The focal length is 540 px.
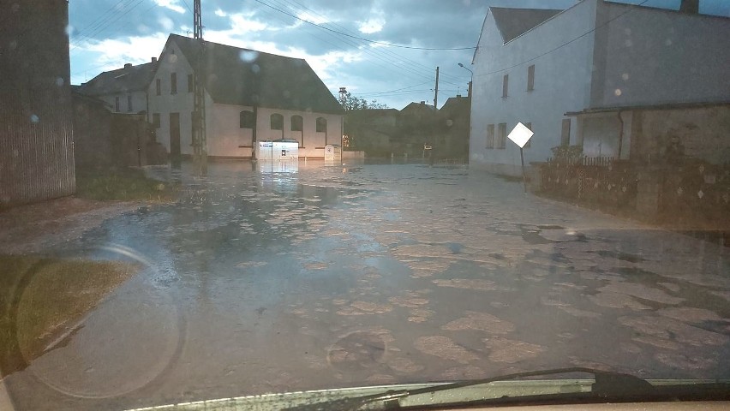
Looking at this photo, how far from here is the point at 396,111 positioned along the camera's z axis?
76625mm

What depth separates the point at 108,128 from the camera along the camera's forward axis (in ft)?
83.3

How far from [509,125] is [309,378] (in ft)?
91.3

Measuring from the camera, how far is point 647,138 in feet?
61.0

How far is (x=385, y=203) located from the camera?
14984 millimetres

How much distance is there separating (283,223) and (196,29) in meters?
13.1

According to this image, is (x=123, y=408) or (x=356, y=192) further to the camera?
(x=356, y=192)

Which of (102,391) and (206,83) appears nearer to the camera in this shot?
(102,391)

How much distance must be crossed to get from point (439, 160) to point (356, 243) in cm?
4567

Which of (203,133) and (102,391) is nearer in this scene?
(102,391)

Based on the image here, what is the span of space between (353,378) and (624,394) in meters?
1.87

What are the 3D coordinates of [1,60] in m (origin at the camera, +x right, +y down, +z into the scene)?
(-7.53, -3.01, 11.15)

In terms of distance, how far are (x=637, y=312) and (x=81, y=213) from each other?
11054 mm

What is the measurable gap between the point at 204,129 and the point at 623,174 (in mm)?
17051

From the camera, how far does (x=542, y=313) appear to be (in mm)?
5406

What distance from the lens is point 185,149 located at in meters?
43.4

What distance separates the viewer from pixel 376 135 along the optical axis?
72.4m

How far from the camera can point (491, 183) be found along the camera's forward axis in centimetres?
2320

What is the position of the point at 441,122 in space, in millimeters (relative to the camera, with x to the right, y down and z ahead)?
(9074, -9783, 63719)

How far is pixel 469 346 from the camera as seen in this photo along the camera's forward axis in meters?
4.51

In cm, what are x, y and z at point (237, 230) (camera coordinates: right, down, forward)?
(-238, 47, 1007)

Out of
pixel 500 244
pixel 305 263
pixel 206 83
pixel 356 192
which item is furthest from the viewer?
pixel 206 83

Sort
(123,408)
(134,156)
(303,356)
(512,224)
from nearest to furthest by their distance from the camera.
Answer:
1. (123,408)
2. (303,356)
3. (512,224)
4. (134,156)
